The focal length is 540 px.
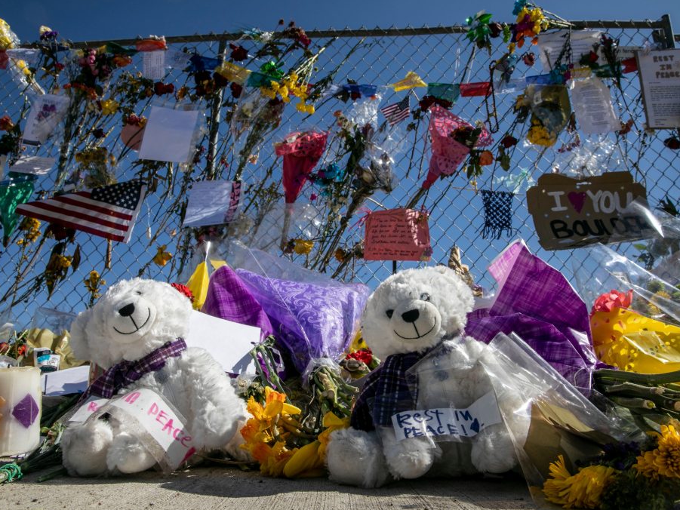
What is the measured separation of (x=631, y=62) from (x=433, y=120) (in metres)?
1.03

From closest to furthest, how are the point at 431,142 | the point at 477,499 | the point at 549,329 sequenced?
the point at 477,499 < the point at 549,329 < the point at 431,142

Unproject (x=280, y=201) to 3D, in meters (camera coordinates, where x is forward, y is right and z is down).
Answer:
(2.75, -0.30, -0.28)

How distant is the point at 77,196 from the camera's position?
2.69 m

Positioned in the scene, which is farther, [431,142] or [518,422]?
[431,142]

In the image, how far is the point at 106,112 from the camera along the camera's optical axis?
117 inches

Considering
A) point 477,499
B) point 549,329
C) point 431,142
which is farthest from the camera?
point 431,142

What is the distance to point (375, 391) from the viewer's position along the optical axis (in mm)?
1183

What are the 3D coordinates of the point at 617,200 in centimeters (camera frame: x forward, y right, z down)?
(247, 126, -25)

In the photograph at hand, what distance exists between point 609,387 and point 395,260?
54.5 inches

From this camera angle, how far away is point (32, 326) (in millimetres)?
2070

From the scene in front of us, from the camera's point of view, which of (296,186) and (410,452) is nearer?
(410,452)

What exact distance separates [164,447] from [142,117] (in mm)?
2228

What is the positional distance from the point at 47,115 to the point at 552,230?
263cm

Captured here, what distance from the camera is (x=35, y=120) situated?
2.85m

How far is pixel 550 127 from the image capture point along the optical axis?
264 cm

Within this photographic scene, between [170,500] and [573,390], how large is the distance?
0.74 m

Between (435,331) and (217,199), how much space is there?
1.76 m

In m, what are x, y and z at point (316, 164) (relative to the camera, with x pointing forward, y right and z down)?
(2.71, -0.12, -0.45)

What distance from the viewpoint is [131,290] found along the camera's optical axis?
4.52 ft

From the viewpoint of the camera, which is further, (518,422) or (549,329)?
(549,329)

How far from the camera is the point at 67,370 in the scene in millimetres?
1876

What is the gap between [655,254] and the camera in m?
2.06
